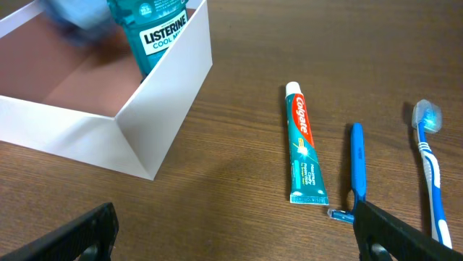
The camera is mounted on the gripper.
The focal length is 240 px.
Question: With respect to the gripper's fingertips, which is closer: the toothpaste tube near (307,185) or the blue-and-white handle near (441,235)?
Answer: The toothpaste tube.

Question: Suppose the blue razor near (343,216) doesn't move. Would the gripper need to move left to come in line with it?
Answer: No.

Question: Measured against the blue razor near (343,216), does the toothbrush near (427,120) sit left or right in the frame?
Answer: Right.

Question: Is a 3 inches forward movement of the gripper going to overshoot the toothbrush near (427,120) with the fingertips?
Answer: No.

Question: is the toothbrush near (427,120) down or up from the toothpaste tube near (307,185) in the photo? one word answer
Answer: Up.

Question: Using the toothbrush near (427,120) as the origin, is the blue razor near (343,216) up or down along the image's vertical axis?
Answer: Down.

Question: Would the fingertips move past the blue razor near (343,216) with the gripper advancing 6.1 inches?
Answer: Yes.

